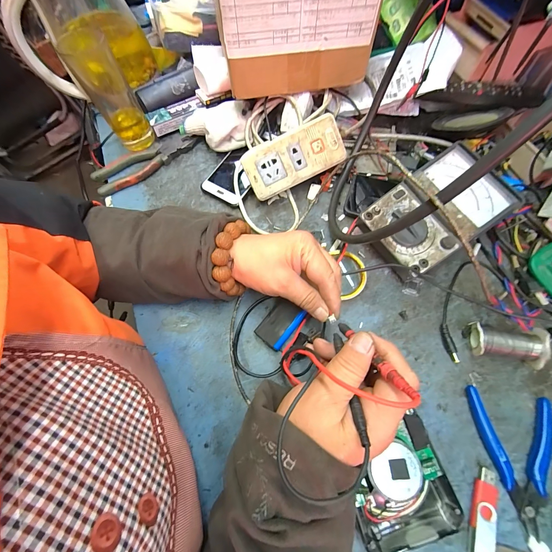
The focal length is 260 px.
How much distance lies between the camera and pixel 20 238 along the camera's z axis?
0.22 metres

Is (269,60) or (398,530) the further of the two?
(269,60)

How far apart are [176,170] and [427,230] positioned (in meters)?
0.41

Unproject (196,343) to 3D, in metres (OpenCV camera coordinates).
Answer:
(-0.101, 0.086, 0.333)

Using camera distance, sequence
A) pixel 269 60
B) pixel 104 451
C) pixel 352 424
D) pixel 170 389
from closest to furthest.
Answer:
pixel 104 451 → pixel 352 424 → pixel 170 389 → pixel 269 60

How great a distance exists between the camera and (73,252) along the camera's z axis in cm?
26.7

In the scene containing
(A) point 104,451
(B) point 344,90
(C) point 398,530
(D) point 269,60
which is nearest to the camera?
(A) point 104,451

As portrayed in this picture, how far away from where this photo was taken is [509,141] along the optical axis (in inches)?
7.12

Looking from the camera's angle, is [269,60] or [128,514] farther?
[269,60]

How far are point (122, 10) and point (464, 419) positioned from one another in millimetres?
804

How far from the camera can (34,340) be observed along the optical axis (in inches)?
6.78

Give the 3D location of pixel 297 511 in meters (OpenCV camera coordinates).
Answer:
(0.014, 0.158, 0.174)

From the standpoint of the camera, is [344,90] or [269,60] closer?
[269,60]

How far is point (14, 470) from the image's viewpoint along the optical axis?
0.12 metres

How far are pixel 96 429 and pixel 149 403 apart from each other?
4.9 centimetres

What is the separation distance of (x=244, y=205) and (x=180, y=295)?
0.609ft

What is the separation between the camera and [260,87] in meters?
0.38

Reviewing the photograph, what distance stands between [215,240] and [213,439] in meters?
0.22

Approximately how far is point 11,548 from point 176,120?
21.07 inches

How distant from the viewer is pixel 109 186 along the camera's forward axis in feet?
1.40

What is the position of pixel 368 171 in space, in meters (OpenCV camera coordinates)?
(0.151, -0.169, 0.421)

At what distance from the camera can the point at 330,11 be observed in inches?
12.73

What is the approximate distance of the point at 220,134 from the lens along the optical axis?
1.386 ft
